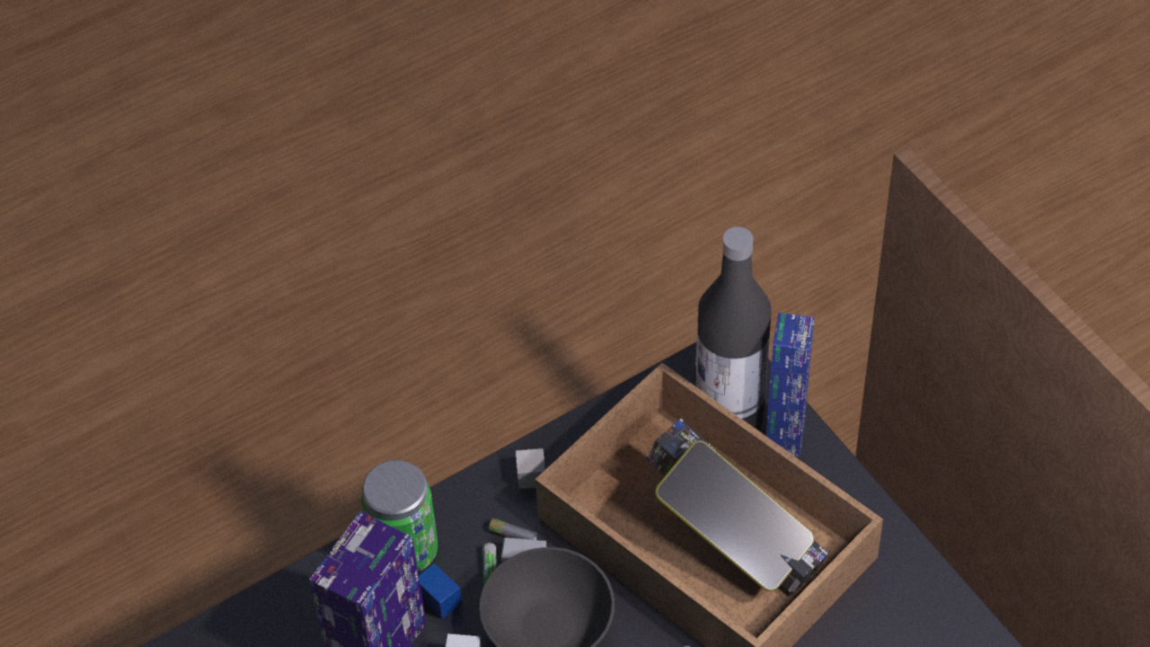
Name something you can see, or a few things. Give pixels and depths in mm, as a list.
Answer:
- block (439, 591): 2365 mm
- jar (402, 505): 2324 mm

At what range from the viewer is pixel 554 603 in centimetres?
238.7

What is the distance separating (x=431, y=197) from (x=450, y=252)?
0.423 ft

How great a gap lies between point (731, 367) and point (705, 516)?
0.538 ft

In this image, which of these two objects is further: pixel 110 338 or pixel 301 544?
pixel 110 338

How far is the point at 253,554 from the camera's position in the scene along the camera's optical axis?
11.581ft

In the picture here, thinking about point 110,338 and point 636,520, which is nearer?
point 636,520

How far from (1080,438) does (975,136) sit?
1571 millimetres

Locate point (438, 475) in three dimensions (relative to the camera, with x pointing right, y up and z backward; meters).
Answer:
(-0.213, -0.239, -3.609)

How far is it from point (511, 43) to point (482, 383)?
2.484 ft

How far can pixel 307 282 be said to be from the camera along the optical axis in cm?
384.9

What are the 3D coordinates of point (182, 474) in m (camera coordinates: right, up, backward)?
(-0.617, -0.238, -3.622)

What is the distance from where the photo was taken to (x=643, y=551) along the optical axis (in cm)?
242.3

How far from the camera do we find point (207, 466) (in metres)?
3.63

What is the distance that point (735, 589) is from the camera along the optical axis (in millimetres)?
2393

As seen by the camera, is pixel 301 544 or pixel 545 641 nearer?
pixel 545 641

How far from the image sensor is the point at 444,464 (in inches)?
142.59

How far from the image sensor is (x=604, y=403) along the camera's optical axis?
2543 millimetres
